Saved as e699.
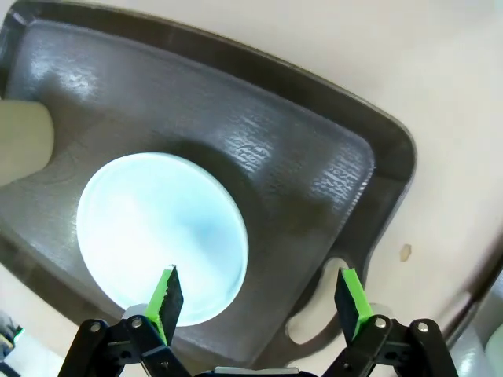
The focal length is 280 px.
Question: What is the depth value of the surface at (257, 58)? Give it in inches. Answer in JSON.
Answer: {"result_in": 6.2}

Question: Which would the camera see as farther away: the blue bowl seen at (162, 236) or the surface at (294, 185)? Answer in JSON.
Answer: {"result": "surface at (294, 185)"}

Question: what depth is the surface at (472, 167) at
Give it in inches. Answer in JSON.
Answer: {"result_in": 7.0}

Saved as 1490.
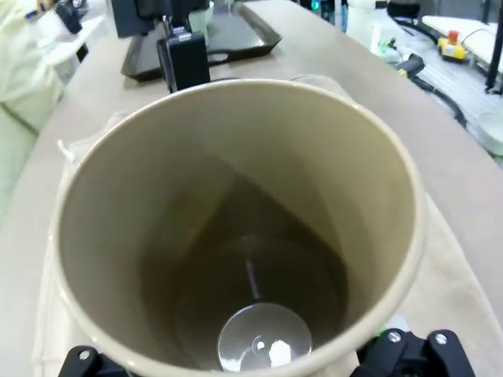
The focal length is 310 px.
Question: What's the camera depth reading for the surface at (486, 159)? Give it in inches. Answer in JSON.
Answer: {"result_in": 11.5}

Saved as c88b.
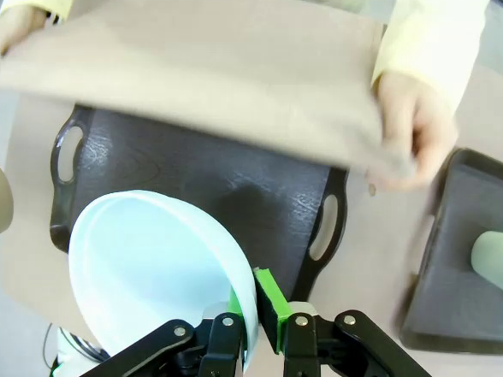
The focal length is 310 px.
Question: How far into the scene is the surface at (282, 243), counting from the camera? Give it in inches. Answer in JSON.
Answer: {"result_in": 15.5}

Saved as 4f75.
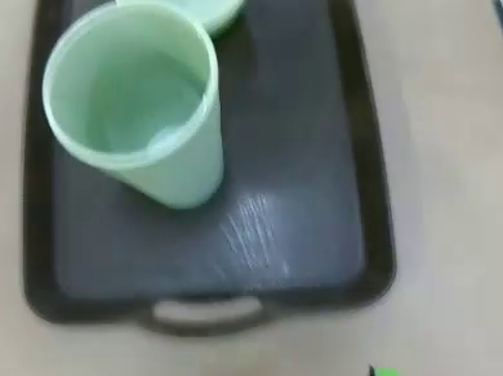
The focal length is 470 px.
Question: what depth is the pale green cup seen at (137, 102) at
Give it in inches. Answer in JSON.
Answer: {"result_in": 12.8}

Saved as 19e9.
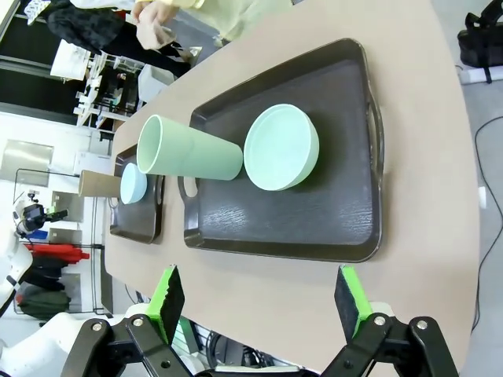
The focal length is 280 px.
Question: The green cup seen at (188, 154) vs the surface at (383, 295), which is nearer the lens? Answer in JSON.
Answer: {"result": "surface at (383, 295)"}

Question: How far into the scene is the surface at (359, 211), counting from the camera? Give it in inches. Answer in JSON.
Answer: {"result_in": 12.9}

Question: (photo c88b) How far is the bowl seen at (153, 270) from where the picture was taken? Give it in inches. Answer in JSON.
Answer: {"result_in": 6.6}

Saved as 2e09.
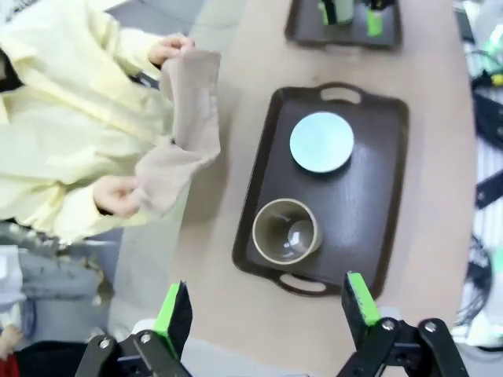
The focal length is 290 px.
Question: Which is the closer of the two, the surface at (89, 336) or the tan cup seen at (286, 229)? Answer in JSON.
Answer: {"result": "tan cup seen at (286, 229)"}

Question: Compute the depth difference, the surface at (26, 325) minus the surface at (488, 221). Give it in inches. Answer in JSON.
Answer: {"result_in": 58.2}

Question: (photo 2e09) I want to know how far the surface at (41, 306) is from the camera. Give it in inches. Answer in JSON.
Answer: {"result_in": 80.9}

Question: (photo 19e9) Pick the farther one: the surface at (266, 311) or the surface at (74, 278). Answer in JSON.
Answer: {"result": "surface at (74, 278)"}

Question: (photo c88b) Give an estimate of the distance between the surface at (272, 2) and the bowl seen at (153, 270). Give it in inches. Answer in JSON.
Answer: {"result_in": 15.5}

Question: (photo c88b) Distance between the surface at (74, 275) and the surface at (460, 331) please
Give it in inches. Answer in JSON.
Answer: {"result_in": 19.9}

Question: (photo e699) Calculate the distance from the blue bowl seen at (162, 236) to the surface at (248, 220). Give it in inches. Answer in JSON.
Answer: {"result_in": 2.7}

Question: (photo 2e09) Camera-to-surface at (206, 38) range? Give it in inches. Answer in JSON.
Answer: {"result_in": 78.9}

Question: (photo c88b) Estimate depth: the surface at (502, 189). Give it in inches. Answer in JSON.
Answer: {"result_in": 14.1}

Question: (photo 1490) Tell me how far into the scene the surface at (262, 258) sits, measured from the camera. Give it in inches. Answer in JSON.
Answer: {"result_in": 6.4}

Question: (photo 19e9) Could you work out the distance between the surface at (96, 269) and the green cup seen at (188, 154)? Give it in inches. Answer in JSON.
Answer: {"result_in": 168.2}

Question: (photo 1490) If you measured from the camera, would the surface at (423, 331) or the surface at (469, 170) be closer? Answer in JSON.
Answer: {"result": "surface at (423, 331)"}

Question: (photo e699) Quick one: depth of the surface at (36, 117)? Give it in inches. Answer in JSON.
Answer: {"result_in": 7.2}

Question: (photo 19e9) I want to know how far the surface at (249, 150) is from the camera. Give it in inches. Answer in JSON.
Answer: {"result_in": 15.9}

